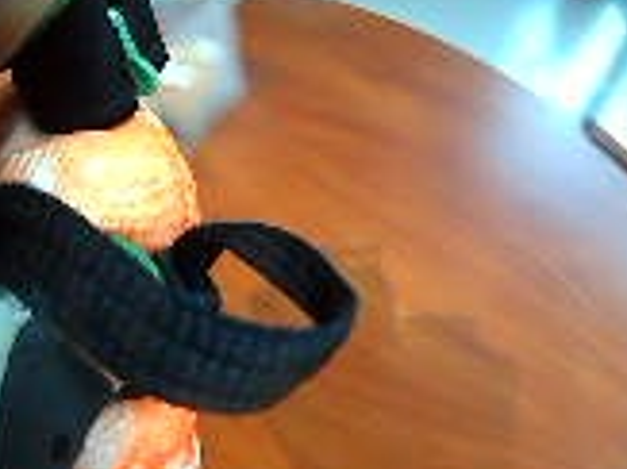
How far back from the lens is pixel (382, 328)? Reply in plain English.
21 cm from the camera.
Work out how far pixel (551, 370) is from the camera's viewpoint. Reply in plain English.
The camera is 16 cm from pixel (551, 370).
Which is the more faraway one, pixel (348, 136) or pixel (517, 328)? Reply in plain English.
Pixel (348, 136).
Find the distance between pixel (221, 282) and the camera. Reply in plain English.
Roughly 25 cm.
